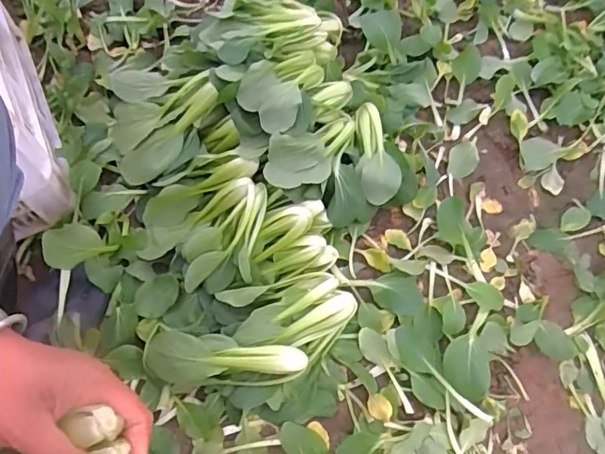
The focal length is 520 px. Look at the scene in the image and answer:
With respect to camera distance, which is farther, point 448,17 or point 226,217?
point 448,17

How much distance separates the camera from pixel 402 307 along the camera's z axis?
2.402ft

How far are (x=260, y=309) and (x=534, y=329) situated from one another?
0.366 meters

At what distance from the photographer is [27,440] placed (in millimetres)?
313

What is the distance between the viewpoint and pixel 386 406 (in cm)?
65.8

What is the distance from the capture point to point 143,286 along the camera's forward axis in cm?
71.0

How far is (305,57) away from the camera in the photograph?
0.787 metres

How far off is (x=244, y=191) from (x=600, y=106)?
1.951ft

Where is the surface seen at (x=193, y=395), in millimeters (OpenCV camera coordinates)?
(-142, 220, 683)

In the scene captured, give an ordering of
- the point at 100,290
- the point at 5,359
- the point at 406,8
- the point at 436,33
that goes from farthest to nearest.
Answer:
the point at 406,8, the point at 436,33, the point at 100,290, the point at 5,359

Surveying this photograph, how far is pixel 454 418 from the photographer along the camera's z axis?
68.7 centimetres

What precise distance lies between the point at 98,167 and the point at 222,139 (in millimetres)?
184

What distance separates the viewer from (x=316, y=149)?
710mm

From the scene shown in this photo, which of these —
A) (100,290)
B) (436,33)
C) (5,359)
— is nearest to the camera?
(5,359)

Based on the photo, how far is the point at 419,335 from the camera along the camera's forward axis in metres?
0.698

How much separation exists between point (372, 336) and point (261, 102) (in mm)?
347

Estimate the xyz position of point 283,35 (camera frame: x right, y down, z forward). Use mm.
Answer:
(-27, -271, 742)

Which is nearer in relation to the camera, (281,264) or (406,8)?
(281,264)

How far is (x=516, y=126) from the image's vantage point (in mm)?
842

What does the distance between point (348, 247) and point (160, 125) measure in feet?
1.060

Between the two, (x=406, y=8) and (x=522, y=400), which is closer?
(x=522, y=400)

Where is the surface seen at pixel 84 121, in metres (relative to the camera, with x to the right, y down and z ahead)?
(-0.336, -0.162, 0.806)

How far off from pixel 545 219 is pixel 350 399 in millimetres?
420
